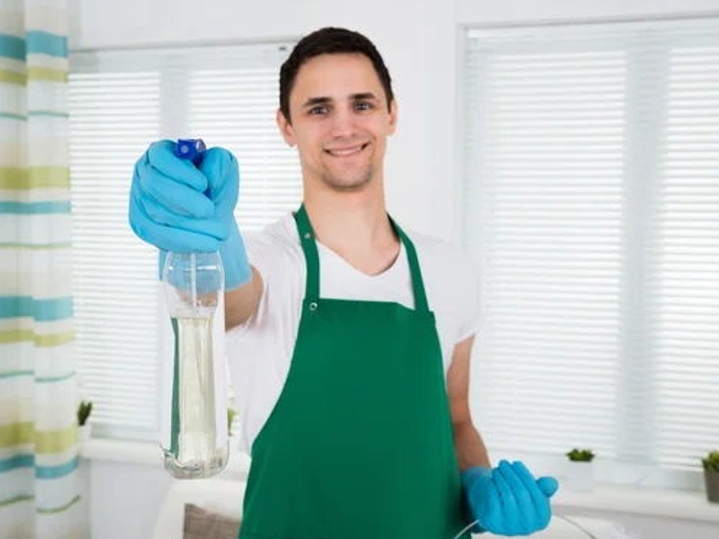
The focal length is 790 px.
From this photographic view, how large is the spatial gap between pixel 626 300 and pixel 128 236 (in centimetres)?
168

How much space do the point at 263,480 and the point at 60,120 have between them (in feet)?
5.60

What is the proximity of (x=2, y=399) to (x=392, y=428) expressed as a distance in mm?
1751

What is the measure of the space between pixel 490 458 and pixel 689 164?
41.9 inches

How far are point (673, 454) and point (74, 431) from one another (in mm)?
1915

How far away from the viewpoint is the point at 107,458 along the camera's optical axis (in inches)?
108

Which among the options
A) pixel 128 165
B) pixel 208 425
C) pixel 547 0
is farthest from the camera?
pixel 128 165

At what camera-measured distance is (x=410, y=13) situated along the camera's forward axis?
93.9 inches

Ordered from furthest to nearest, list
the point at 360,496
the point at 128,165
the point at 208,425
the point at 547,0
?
the point at 128,165, the point at 547,0, the point at 360,496, the point at 208,425

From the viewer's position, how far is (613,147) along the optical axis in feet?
7.93

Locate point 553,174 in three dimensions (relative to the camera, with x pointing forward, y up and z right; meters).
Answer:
(2.45, 0.29, 0.59)

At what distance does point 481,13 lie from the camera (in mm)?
2378

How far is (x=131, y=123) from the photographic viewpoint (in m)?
2.77

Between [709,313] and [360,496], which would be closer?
[360,496]

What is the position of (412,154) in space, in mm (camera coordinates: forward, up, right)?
(2382, 346, 158)

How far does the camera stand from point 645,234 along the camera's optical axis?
94.2 inches

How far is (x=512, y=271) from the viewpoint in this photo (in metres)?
2.48

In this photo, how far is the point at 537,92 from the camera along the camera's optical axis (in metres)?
2.45

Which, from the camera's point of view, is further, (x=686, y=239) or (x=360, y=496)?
(x=686, y=239)

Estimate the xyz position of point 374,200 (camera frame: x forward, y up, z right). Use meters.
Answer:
(1.57, 0.14, 0.03)

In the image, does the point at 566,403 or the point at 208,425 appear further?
the point at 566,403

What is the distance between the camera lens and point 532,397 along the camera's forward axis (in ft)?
8.16

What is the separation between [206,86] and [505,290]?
4.00ft
